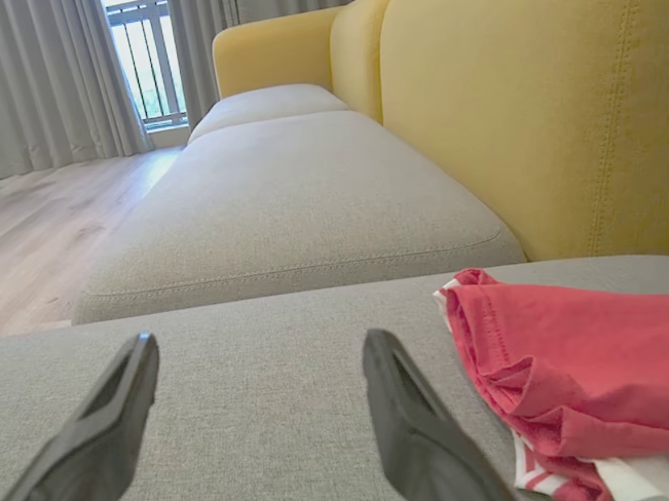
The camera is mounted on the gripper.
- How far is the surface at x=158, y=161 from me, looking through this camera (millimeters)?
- About 3125 millimeters from the camera.
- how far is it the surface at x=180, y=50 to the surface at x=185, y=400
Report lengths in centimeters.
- About 354 centimeters, straight-line.
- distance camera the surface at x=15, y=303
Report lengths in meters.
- Around 1.36 meters.
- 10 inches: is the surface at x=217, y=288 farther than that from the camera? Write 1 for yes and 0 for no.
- 1
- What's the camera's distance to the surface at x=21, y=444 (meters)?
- Estimated at 0.25 meters.
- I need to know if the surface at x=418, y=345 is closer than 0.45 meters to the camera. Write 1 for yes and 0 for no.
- 1
